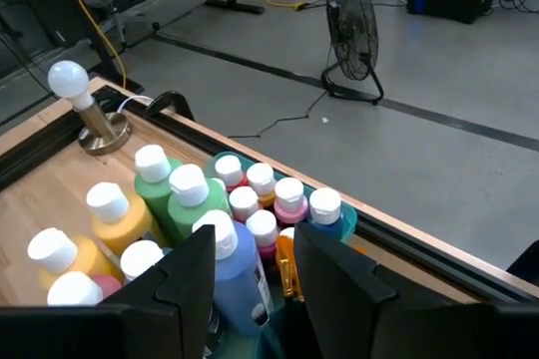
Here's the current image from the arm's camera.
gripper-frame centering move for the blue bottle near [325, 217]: 7.6 cm right and 7.8 cm down.
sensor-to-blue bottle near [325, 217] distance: 28.9 cm.
